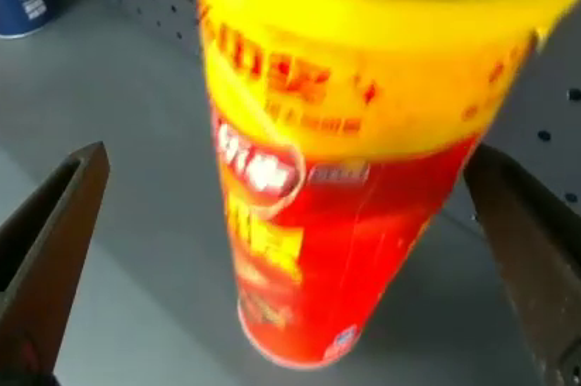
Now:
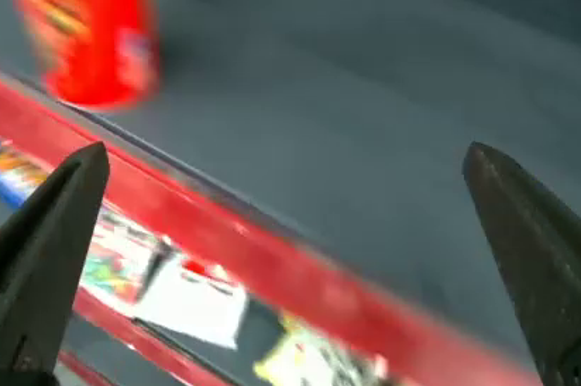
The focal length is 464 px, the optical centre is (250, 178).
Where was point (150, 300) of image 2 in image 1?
out of view
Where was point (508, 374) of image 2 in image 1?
out of view
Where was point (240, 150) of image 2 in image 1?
out of view
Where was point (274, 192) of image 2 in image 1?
out of view
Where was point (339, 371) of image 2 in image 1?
out of view
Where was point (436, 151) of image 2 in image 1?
out of view
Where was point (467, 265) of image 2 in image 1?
out of view
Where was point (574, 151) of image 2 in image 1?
out of view
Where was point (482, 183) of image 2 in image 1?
on the gripper
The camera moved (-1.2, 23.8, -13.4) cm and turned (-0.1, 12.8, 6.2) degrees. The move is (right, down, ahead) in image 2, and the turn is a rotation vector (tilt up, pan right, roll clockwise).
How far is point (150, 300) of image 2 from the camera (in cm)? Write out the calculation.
In image 1: out of view, so can't triangulate
Estimated depth: about 62.7 cm
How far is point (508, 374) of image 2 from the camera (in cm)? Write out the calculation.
In image 1: out of view, so can't triangulate
Estimated depth: about 21.5 cm
